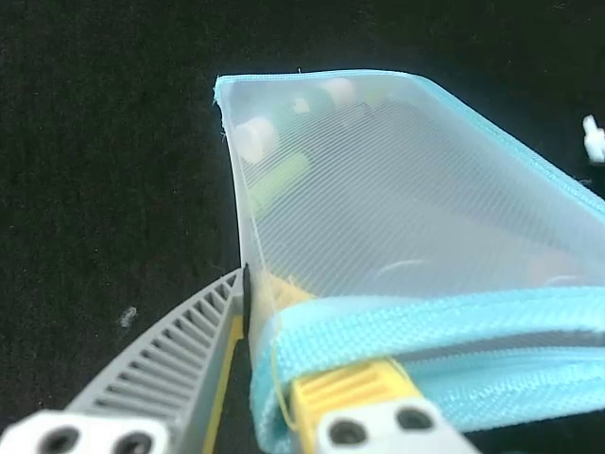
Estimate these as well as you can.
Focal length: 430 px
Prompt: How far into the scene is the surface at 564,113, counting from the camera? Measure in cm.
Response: 28.5 centimetres

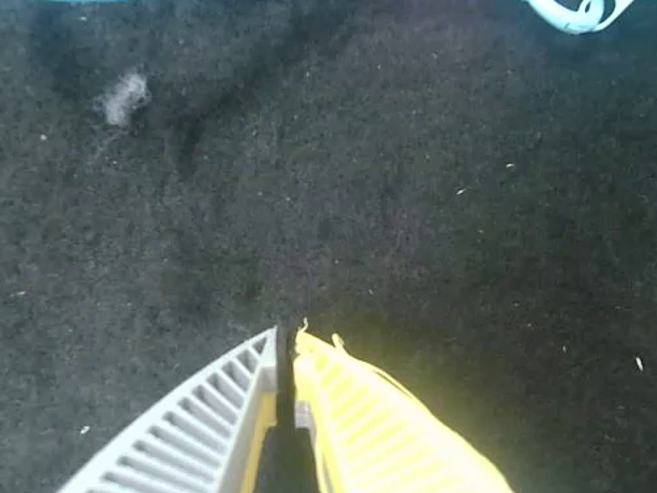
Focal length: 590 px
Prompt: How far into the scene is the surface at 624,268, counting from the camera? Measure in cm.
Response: 15.1 centimetres

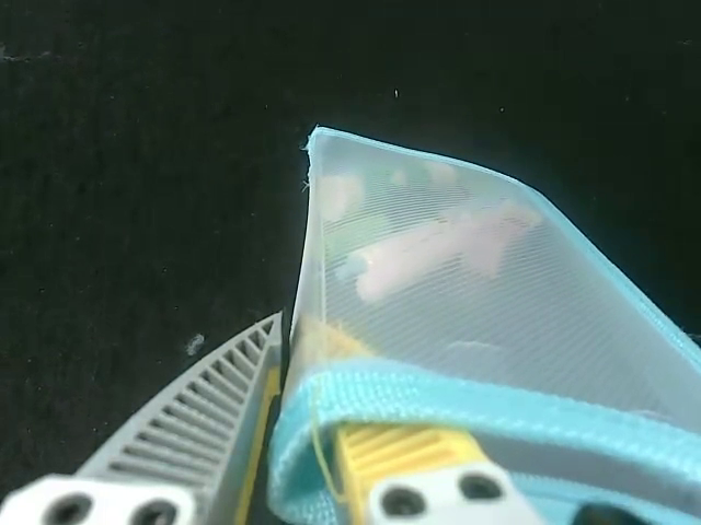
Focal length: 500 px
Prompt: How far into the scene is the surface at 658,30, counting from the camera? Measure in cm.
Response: 31.0 centimetres

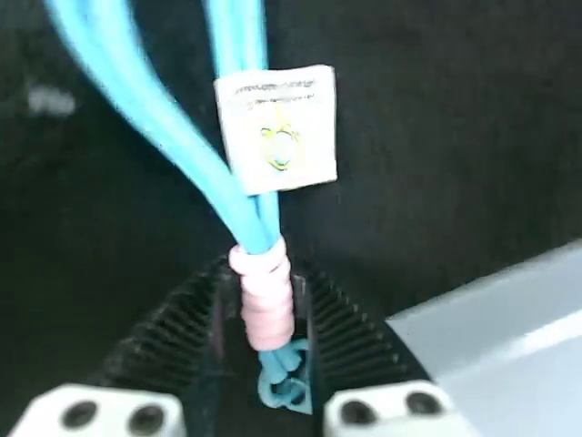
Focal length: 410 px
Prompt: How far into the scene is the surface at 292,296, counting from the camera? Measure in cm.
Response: 12.7 centimetres

